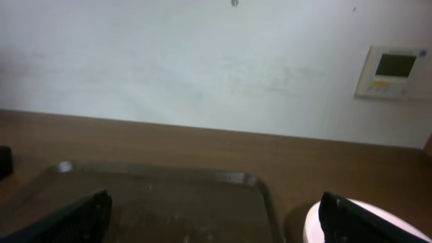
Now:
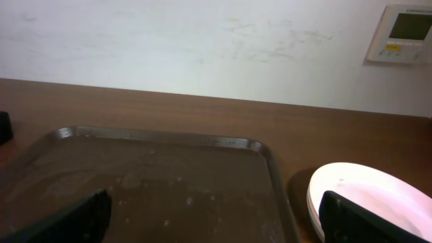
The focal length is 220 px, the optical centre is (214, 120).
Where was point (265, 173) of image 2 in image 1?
[262, 209]
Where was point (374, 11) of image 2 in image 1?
[359, 51]
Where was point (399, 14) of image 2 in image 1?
[383, 54]
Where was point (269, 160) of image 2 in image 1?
[266, 195]
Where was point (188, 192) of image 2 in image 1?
[186, 230]
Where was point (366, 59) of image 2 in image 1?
[356, 93]
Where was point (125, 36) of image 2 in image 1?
[128, 71]
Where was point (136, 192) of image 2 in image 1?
[133, 230]
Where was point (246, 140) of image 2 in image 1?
[242, 175]
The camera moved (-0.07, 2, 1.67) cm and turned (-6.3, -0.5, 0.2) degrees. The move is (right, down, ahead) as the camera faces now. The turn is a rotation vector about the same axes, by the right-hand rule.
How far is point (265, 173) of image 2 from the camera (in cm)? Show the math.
Same point in image 1: (262, 209)
Lens distortion: small
Without the rotation = (262, 209) rotated by (6.3, 0.5, -0.2) degrees = (262, 182)
Parallax in y = 182 - 173 = 9 px, too small to triangulate
Depth by eye ~ 35.8 cm
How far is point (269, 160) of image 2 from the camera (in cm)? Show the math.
Same point in image 1: (266, 195)
Lens distortion: small
Without the rotation = (266, 195) rotated by (6.3, 0.5, -0.2) degrees = (267, 169)
Parallax in y = 169 - 160 = 9 px, too small to triangulate
Depth by eye ~ 38.0 cm
